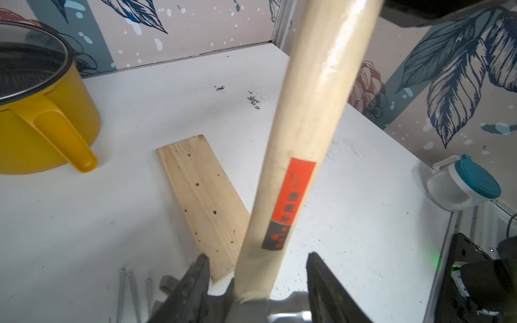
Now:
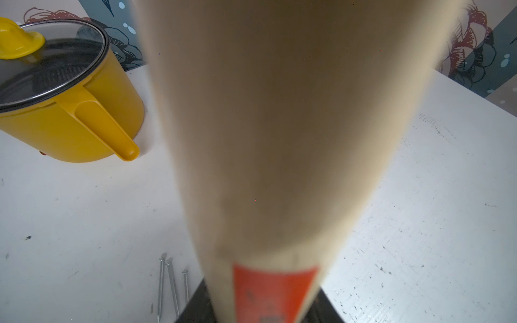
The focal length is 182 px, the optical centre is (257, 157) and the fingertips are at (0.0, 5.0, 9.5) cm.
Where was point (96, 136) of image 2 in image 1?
[54, 145]
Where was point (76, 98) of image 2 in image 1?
[36, 107]
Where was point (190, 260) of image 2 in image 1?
[152, 268]
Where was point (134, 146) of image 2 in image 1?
[92, 157]
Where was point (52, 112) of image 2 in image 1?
[3, 119]
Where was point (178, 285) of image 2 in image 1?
[139, 294]
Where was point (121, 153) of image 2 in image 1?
[77, 164]
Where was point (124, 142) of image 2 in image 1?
[82, 153]
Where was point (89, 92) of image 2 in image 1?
[51, 102]
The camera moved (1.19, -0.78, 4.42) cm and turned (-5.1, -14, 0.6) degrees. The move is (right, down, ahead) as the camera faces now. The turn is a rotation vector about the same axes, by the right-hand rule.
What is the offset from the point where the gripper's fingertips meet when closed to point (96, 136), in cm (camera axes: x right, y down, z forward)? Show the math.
Same point in image 1: (54, 145)
Lens distortion: small
With the camera's turn undone = (54, 145) rotated by (5.1, 14, -0.6) degrees = (132, 134)
Shift in x = 132 − 96 = 36 px
Pixels from centre = 132 − 257 = -125 px
Depth = (focal length × move right − pixels from centre × move ahead) ÷ shift = (182 × 1.19 − (-125) × 4.42) ÷ 36 = (216.58 − (-552.5)) ÷ 36 = 769.08 ÷ 36 = 21.4 cm
Right of the camera = (x − centre x) × depth ÷ focal length = (96 − 257) × 21.4 ÷ 182 = -18.9 cm
Down from the camera = (y − centre y) × depth ÷ focal length = (136 − 157) × 21.4 ÷ 182 = -2.5 cm
Offset = (right, down, depth) − fingertips = (-18.9, -2.5, 21.4) − (0.0, 5.0, 9.5) = (-18.9, -7.5, 11.9) cm
Would the fingertips close on that exact spot? no
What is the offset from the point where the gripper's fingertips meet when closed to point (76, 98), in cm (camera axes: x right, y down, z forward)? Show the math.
Same point in image 1: (36, 107)
Lens distortion: small
With the camera's turn undone = (36, 107) rotated by (5.1, 14, -0.6) degrees = (118, 104)
Shift in x = 118 − 76 = 42 px
Pixels from centre = 118 − 257 = -139 px
Depth = (focal length × move right − pixels from centre × move ahead) ÷ shift = (182 × 1.19 − (-139) × 4.42) ÷ 42 = (216.58 − (-614.38)) ÷ 42 = 830.96 ÷ 42 = 19.8 cm
Right of the camera ≈ -19.8 cm
Down from the camera ≈ -6.0 cm
Offset = (right, down, depth) − fingertips = (-19.8, -6.0, 19.8) − (0.0, 5.0, 9.5) = (-19.8, -11.0, 10.3) cm
Would the fingertips close on that exact spot? no
